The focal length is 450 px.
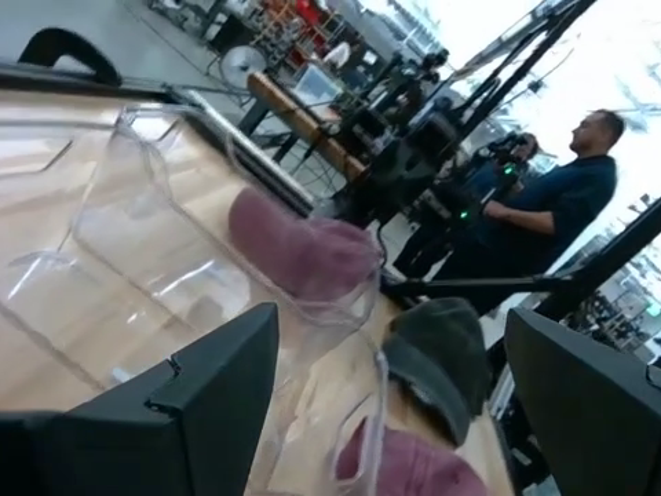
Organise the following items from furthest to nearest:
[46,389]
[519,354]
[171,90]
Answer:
[171,90] → [46,389] → [519,354]

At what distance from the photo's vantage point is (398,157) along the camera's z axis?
1.826 feet

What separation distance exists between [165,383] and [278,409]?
31.4cm

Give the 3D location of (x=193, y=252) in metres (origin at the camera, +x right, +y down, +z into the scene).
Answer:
(-0.132, 0.005, 0.443)

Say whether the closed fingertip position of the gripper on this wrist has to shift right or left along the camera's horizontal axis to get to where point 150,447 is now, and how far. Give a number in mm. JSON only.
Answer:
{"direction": "left", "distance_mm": 40}

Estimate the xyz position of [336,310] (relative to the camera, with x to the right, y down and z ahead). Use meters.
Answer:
(0.008, 0.075, 0.534)

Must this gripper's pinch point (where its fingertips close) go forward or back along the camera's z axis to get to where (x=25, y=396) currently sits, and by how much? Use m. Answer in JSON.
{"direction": "forward", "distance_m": 0.138}

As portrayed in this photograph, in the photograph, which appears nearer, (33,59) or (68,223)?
(68,223)

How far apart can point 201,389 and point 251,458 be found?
1.20 inches

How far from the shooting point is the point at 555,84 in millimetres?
4081

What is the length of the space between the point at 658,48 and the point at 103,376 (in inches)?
191.74

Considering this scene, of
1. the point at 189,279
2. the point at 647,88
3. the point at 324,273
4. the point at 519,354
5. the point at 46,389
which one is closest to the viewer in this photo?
the point at 519,354

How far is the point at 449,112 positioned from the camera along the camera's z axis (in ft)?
1.94

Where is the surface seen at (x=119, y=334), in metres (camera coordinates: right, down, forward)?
(-0.144, 0.059, 0.315)

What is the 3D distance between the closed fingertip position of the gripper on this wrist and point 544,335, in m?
0.03

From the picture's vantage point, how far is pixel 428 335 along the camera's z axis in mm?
681

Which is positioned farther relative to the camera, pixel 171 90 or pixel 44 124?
pixel 171 90

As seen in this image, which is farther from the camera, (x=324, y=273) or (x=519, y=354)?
(x=324, y=273)

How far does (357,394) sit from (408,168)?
27.6 centimetres

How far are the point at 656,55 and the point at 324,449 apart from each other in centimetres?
475.3

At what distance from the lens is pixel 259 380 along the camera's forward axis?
0.298 ft

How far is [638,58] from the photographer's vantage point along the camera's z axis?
12.322 ft

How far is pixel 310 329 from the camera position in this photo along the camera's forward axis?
18.97 inches

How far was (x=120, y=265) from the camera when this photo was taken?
36.4 cm

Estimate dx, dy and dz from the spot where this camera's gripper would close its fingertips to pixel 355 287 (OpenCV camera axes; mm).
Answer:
(13, 27, 431)

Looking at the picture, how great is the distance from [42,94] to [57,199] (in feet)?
0.87

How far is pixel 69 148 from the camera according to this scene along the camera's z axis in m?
0.43
